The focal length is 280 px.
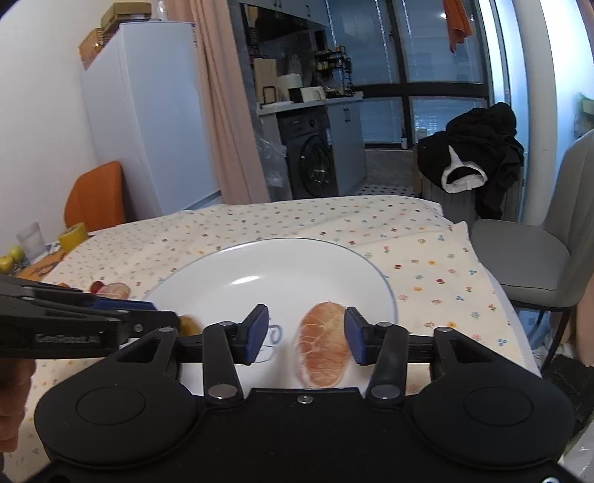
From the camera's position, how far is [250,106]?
1.247 meters

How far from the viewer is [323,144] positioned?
1920 mm

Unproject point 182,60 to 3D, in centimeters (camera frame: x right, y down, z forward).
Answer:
(-52.8, -79.7, 90.9)

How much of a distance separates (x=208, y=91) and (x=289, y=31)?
1361 millimetres

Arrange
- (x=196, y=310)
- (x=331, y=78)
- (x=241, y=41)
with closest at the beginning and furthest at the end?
(x=196, y=310) < (x=241, y=41) < (x=331, y=78)

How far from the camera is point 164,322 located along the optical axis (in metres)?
0.162

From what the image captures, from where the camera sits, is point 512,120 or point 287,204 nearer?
point 287,204

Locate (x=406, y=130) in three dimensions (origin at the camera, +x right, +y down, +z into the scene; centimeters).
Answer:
(95.6, -109.4, 234.5)

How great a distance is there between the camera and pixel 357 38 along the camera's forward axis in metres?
2.146

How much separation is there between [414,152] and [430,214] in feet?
6.877

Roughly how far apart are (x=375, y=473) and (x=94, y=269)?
1.655 feet

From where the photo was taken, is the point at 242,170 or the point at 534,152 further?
the point at 242,170

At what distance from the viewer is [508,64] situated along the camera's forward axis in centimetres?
99.8

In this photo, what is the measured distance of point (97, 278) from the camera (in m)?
0.339

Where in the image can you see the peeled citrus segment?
(324, 344)

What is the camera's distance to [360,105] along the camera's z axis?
2.387 metres

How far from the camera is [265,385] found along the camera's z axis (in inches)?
6.50

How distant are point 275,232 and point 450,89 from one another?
244.5cm
